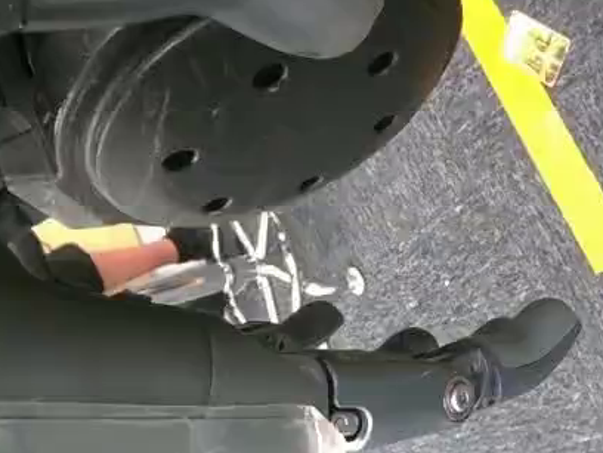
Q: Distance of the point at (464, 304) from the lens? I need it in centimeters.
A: I'd say 90.1 cm.
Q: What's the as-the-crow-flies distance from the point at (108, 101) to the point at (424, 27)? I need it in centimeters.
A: Best guess: 8.1 cm.
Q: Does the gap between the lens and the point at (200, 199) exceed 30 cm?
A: no
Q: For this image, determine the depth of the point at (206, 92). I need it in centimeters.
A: Estimated at 15.3 cm.
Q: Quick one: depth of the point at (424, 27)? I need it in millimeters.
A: Somewhere near 168 mm.
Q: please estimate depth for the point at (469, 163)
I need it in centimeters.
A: 83.2 cm.
